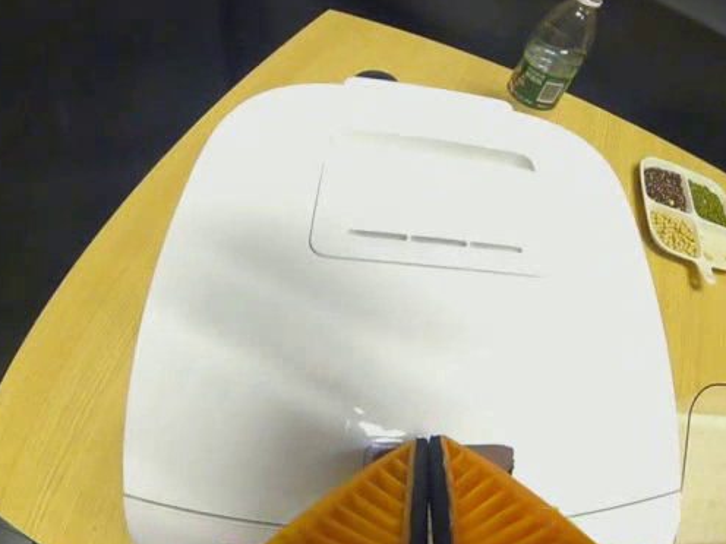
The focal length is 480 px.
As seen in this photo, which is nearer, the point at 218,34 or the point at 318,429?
the point at 318,429

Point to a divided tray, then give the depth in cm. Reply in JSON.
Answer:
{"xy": [690, 217], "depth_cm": 42.9}

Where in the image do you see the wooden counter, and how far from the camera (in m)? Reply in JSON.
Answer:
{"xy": [66, 402], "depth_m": 0.293}

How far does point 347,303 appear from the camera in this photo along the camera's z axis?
17.9cm

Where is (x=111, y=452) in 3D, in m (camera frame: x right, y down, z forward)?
(-0.187, 0.147, 0.280)

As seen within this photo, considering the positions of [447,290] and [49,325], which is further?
[49,325]

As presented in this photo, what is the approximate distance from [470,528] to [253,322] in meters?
0.111

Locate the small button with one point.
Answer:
(494, 455)

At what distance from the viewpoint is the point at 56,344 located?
31.4 cm

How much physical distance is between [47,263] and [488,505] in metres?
0.879

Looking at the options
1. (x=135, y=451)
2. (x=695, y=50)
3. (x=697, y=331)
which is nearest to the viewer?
(x=135, y=451)

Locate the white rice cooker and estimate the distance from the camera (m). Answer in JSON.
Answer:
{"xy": [403, 300], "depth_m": 0.181}

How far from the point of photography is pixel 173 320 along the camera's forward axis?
16.8 cm

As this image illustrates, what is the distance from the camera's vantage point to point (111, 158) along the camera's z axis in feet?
2.302

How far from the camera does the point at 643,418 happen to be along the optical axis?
0.525 feet

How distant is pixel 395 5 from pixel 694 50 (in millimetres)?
436

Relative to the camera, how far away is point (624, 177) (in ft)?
1.520

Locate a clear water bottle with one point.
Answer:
(558, 48)

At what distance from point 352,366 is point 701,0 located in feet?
2.162

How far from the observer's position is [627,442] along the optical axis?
6.10 inches

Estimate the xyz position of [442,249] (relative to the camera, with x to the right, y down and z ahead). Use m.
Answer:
(0.033, -0.011, 0.193)

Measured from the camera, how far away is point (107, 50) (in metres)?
0.539
